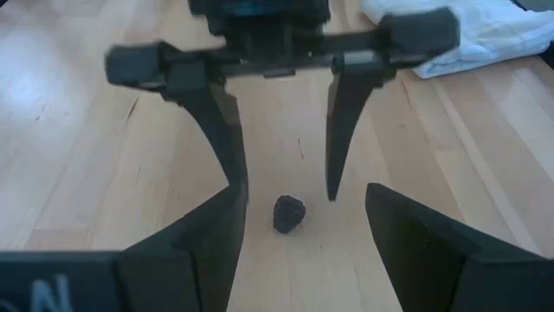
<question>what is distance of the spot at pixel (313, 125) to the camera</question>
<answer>274 millimetres</answer>
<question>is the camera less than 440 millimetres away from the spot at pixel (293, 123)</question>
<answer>yes</answer>
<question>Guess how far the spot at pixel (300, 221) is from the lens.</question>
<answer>210 millimetres</answer>
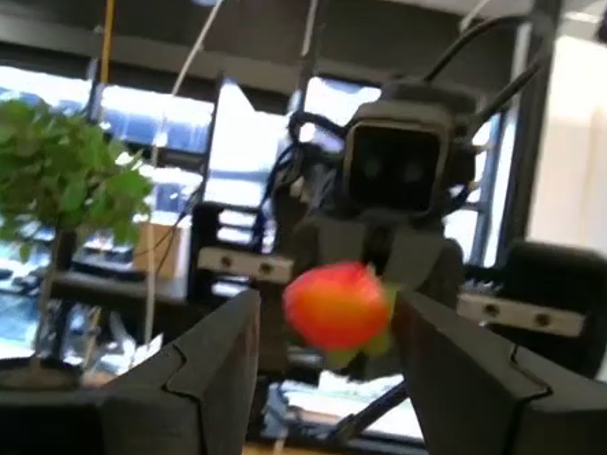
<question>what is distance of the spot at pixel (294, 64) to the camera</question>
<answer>3184 millimetres</answer>
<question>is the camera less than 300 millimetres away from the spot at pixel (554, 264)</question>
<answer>yes</answer>
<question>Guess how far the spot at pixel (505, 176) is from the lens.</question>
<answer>691 millimetres</answer>
